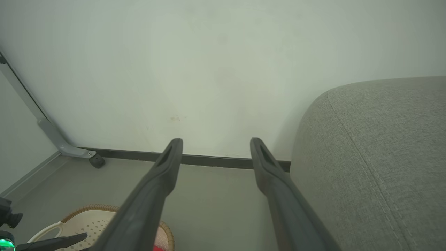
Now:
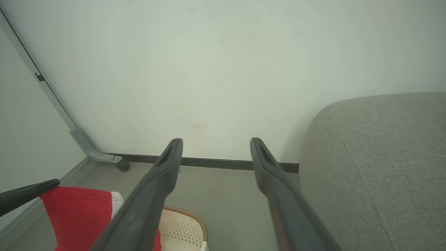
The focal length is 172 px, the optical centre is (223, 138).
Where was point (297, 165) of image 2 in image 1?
[288, 163]
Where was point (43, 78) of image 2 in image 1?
[5, 61]
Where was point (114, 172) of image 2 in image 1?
[88, 168]
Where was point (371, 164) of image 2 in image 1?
[392, 163]
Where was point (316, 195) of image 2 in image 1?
[310, 203]
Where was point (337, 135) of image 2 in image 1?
[339, 124]
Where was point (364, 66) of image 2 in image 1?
[371, 45]
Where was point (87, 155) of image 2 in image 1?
[58, 149]
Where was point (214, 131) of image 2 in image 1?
[196, 123]
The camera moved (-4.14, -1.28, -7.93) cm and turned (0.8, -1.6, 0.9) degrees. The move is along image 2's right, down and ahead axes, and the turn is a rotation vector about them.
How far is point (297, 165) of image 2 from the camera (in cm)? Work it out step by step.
Match in image 1: (288, 163)
Lens distortion: small
Corrected for the turn = (288, 163) rotated by (-0.8, 1.6, -0.9) degrees = (294, 165)
Disparity in x = 294 − 297 = -3 px, too small to triangulate
Depth by eye ≈ 63.0 cm
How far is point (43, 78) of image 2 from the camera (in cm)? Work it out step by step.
Match in image 1: (5, 61)
Lens distortion: too large to triangulate
Depth by eye ≈ 68.5 cm
